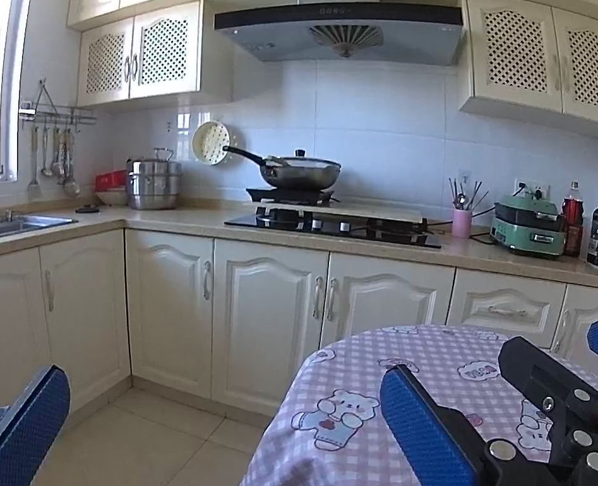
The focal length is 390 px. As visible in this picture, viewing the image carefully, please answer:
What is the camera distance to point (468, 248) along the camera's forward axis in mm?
1252

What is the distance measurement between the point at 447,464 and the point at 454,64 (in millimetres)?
1800

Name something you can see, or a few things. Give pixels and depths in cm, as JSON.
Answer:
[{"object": "round table", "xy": [350, 454], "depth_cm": 37.7}, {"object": "wok", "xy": [297, 171], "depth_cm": 143.1}, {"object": "hob", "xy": [334, 225], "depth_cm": 135.2}]

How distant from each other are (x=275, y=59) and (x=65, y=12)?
1.127m

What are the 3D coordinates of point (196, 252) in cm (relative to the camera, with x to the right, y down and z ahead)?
(-36.3, 3.2, 135.1)

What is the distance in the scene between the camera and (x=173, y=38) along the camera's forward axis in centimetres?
151.5

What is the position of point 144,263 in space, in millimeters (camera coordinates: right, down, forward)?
(-594, 78, 1424)

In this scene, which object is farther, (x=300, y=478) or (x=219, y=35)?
(x=219, y=35)

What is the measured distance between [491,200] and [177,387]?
5.129 feet

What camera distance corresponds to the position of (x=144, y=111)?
194.1 cm

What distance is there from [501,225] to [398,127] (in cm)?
62.5

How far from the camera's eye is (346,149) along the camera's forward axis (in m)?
1.714

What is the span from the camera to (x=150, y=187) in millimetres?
1698

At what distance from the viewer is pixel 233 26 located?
125.2 centimetres

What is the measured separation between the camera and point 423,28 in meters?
1.146

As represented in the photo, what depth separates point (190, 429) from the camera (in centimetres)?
134.8

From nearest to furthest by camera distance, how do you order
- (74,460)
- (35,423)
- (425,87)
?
(35,423), (74,460), (425,87)

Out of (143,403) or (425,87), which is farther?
(425,87)
